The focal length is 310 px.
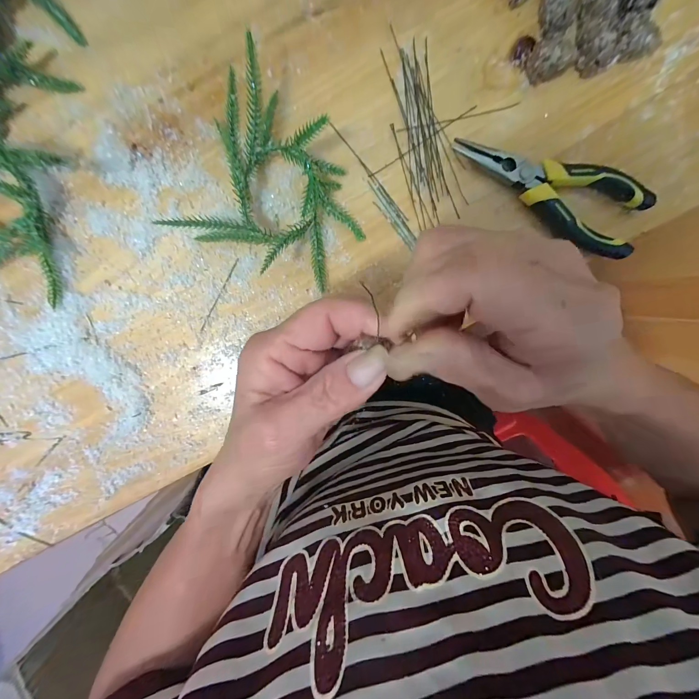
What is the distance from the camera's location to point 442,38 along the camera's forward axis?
0.760 feet

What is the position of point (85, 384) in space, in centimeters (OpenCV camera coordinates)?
(-22.2, 2.9, 25.8)

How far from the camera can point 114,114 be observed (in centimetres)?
23.1

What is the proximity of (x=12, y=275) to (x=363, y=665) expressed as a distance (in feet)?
1.176

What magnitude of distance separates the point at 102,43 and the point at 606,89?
385 mm

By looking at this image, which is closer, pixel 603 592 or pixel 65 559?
pixel 603 592

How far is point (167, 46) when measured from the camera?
0.229 metres

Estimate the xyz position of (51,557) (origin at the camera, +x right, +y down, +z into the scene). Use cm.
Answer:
(-125.1, 87.1, 128.5)

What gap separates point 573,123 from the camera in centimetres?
24.7

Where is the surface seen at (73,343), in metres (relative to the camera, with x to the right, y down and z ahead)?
(-0.227, -0.005, 0.252)

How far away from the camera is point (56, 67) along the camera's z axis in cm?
22.3

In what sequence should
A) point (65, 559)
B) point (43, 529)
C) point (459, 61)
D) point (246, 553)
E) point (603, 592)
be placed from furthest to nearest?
point (65, 559)
point (43, 529)
point (459, 61)
point (246, 553)
point (603, 592)

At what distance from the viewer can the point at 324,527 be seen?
21.6 cm

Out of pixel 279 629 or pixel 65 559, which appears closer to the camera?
pixel 279 629

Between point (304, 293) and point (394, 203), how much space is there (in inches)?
4.04

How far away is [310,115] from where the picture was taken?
0.237 m

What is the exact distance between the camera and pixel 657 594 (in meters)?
0.154

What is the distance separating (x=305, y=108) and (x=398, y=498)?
0.303m

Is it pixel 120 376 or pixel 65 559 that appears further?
pixel 65 559

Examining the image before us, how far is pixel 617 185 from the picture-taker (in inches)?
9.53

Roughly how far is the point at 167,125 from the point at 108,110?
0.044m

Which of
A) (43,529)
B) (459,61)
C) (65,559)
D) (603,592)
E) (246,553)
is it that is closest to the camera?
(603,592)

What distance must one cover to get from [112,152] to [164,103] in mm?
55
